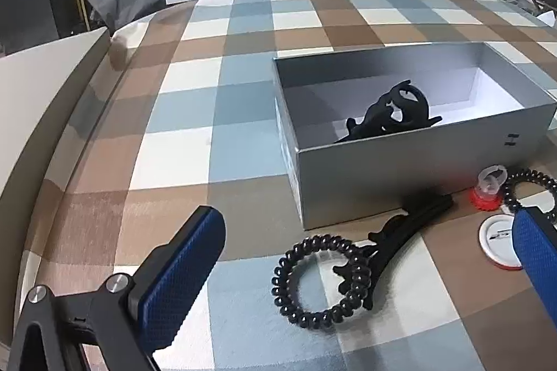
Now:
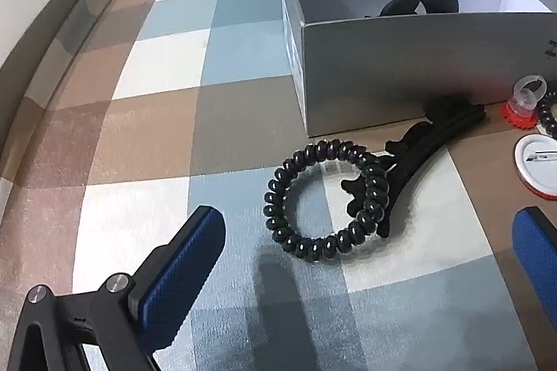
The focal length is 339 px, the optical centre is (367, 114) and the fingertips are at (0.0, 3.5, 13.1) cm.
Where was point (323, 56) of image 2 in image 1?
[314, 173]
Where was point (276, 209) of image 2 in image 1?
[281, 290]
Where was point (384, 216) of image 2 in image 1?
[367, 294]
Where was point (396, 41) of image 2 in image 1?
[373, 157]
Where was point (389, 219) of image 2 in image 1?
[372, 296]
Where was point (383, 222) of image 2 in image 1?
[367, 299]
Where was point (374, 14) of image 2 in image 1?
[356, 123]
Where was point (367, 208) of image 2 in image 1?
[353, 288]
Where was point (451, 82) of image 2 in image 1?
[423, 178]
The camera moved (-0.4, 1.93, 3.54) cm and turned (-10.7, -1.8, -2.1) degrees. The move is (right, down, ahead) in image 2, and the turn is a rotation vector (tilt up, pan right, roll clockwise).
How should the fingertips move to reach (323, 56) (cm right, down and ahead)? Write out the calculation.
In image 1: (314, 173)
Lens distortion: small
With the camera's turn undone = (314, 173) rotated by (10.7, 1.8, 2.1) degrees = (325, 107)
Disparity in y = 107 − 56 = 51 px
Pixels from centre = 107 − 114 = -7 px
Depth = (focal length × move down − pixels from centre × move ahead) ÷ disparity = (339 × 1.93 − (-7) × 3.54) ÷ 51 = (654.27 − (-24.78)) ÷ 51 = 679.05 ÷ 51 = 13.3 cm
Right of the camera = (x − centre x) × depth ÷ focal length = (323 − 367) × 13.3 ÷ 339 = -1.7 cm
Down from the camera = (y − centre y) × depth ÷ focal length = (56 − 114) × 13.3 ÷ 339 = -2.3 cm
From the fingertips = (right, down, depth) − fingertips = (-1.7, -2.3, 13.3) − (0.0, 3.5, 13.1) = (-1.7, -5.8, 0.2) cm
If I closed now, would that point be between the fingertips? no
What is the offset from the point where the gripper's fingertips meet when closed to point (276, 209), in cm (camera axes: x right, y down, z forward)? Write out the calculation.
In image 1: (281, 290)
Lens distortion: too large to triangulate
Depth ≈ 12.9 cm
Right of the camera ≈ -3.7 cm
Down from the camera ≈ 3.8 cm
From the fingertips = (right, down, depth) − fingertips = (-3.7, 3.8, 12.9) − (0.0, 3.5, 13.1) = (-3.7, 0.3, -0.2) cm
If I closed now, would that point be between the fingertips? maybe
